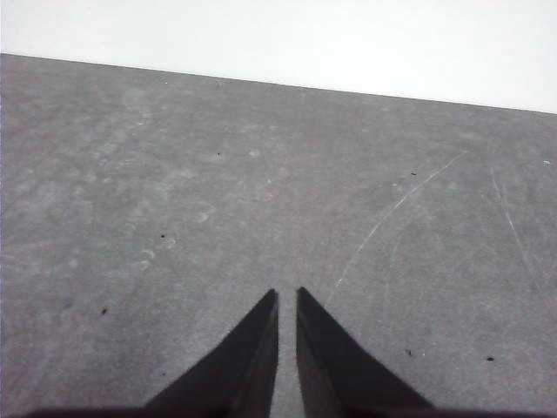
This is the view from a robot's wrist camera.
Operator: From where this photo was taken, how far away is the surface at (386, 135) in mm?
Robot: About 545 mm
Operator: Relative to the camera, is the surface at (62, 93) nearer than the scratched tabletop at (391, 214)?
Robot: No
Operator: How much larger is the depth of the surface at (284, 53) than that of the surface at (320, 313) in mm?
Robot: About 548 mm
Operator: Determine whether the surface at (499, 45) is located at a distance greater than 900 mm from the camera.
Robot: No
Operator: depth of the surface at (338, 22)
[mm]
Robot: About 620 mm
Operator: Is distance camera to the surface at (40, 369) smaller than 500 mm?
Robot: Yes
